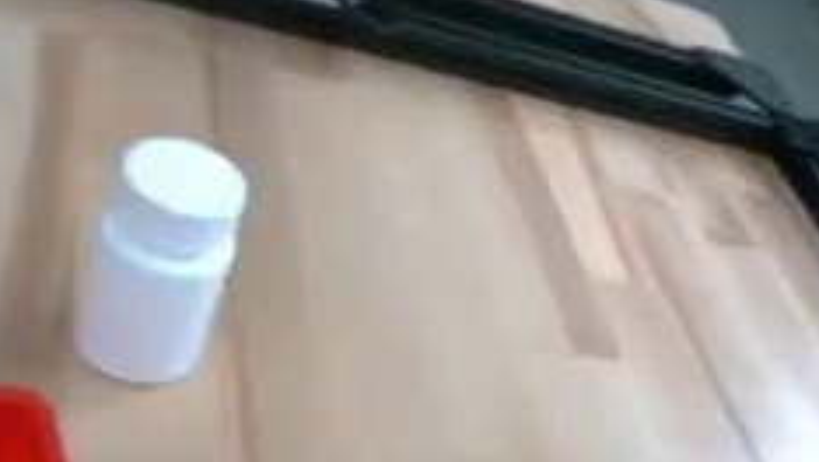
measured depth of the bottle at [159, 257]: 0.331 metres
the bottle at [159, 257] grip opening: 0.038 metres
the bottle at [159, 257] length estimate: 0.077 metres
